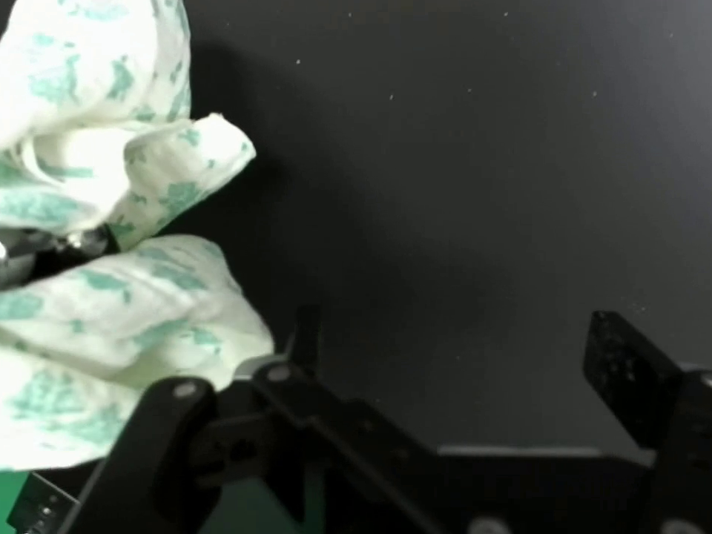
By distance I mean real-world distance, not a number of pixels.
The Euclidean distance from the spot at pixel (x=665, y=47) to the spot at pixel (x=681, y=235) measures 8.2 cm.
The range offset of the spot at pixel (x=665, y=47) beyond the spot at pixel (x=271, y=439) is 10.5 cm.
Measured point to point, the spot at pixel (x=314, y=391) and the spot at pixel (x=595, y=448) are 24.6 cm apart.
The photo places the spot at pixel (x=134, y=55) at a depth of 14.6 cm.
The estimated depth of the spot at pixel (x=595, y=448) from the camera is 29.9 cm.
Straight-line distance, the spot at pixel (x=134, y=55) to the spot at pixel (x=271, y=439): 10.7 cm.
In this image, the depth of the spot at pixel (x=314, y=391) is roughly 11.1 cm.
